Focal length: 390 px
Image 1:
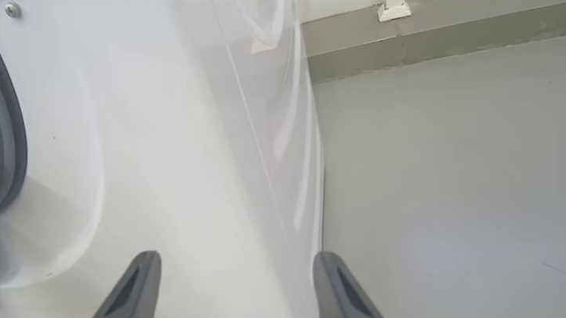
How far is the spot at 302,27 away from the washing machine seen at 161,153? approx 33.8 inches
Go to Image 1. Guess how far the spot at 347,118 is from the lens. Close to 31.8 inches.
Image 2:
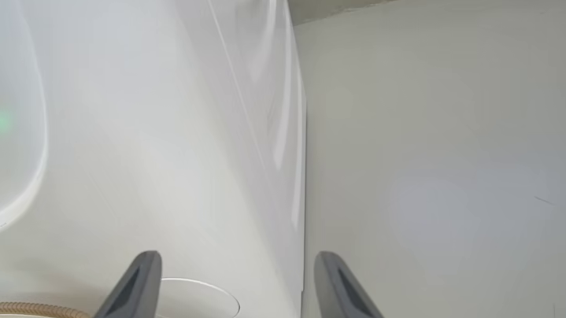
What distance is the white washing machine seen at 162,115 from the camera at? Close to 7.7 inches.
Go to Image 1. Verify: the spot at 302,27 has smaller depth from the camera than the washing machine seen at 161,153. No.
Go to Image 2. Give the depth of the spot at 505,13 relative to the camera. Depth: 29.6 inches.
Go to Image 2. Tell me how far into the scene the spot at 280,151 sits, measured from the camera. Roughly 15.0 inches from the viewpoint.
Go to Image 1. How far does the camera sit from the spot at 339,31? 37.2 inches or so.
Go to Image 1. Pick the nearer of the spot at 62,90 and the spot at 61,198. It looks like the spot at 62,90 is nearer.
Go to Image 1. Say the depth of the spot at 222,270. Estimated at 11.1 inches.
